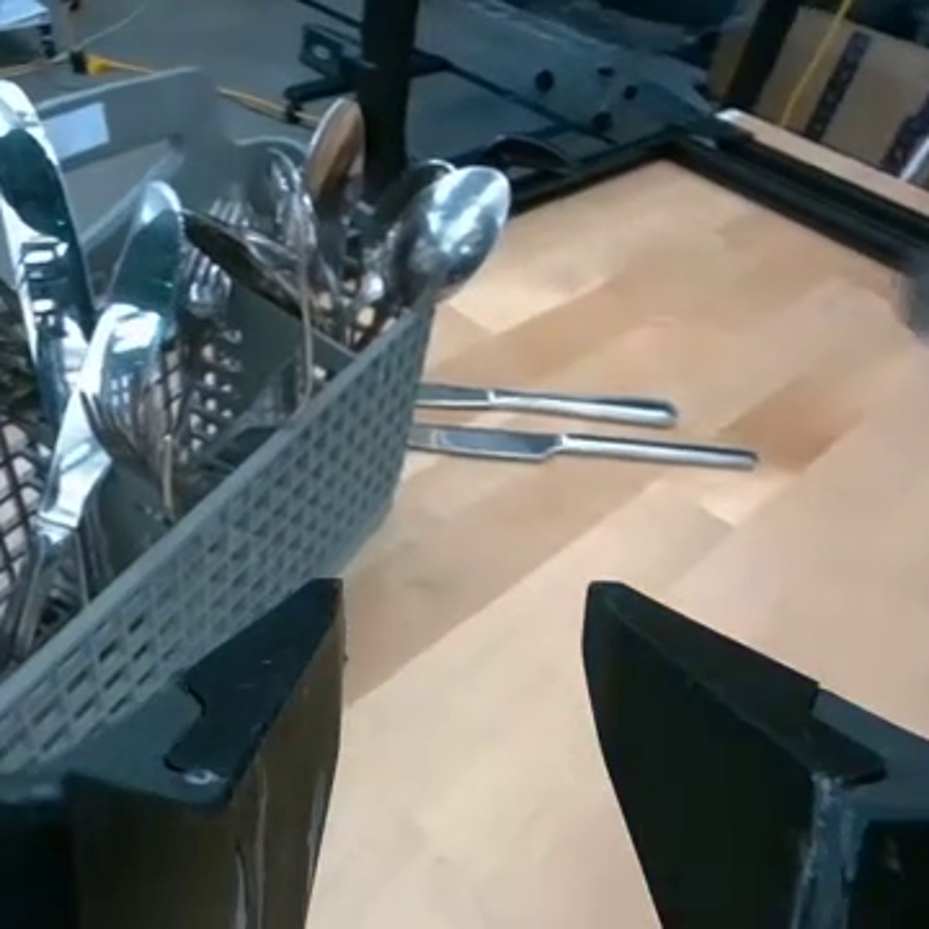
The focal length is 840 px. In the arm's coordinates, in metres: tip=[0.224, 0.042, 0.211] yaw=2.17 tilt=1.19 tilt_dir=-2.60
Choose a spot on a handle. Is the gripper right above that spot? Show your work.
Handle: at (667, 452)
Spot straight below the gripper: below the picture
Error right in the picture ≈ 0.189 m
Error up in the picture ≈ 0.285 m
Picture right, in the arm's axes = (cos(yaw), sin(yaw)) = (cos(2.17), sin(2.17)) = (-0.564, 0.826)
Picture up, in the arm's axes = (-sin(yaw), cos(yaw)) = (-0.826, -0.564)
Move = error right × picture right + error up × picture up = 0.189 × (-0.564, 0.826) + 0.285 × (-0.826, -0.564) = (-0.342, -0.005) m
Target = tip + move = (0.224, 0.042) + (-0.342, -0.005) = (-0.118, 0.037) m
Distance to move = √((-0.342)² + (-0.005)²) = 0.342 m
Lined up (within 0.02 m)? 0.342 ≥ 0.02, so no
